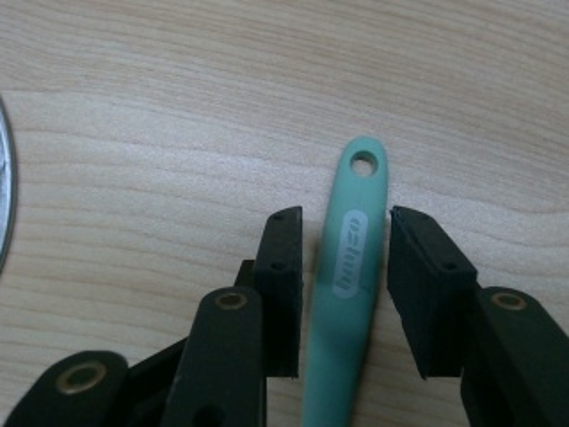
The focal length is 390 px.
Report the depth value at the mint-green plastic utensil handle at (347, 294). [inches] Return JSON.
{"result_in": 4}
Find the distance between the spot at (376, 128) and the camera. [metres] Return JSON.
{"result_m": 0.12}
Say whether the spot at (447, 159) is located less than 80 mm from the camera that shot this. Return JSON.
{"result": false}
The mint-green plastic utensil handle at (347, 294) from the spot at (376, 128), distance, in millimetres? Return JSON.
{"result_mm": 55}
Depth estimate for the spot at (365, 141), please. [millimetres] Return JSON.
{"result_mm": 115}
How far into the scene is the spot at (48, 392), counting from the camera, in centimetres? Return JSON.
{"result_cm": 5}
